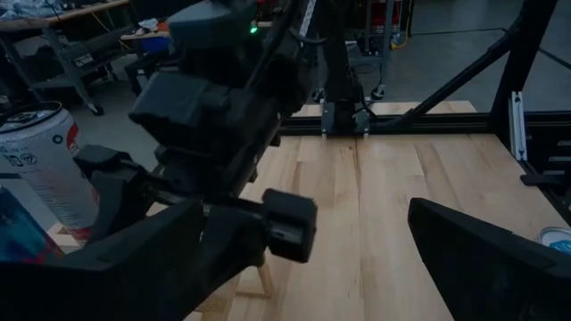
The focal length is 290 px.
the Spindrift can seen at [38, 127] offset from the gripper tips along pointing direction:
12.8 cm.
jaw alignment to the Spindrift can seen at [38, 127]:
Left by 21.0 cm and up by 0.4 cm.
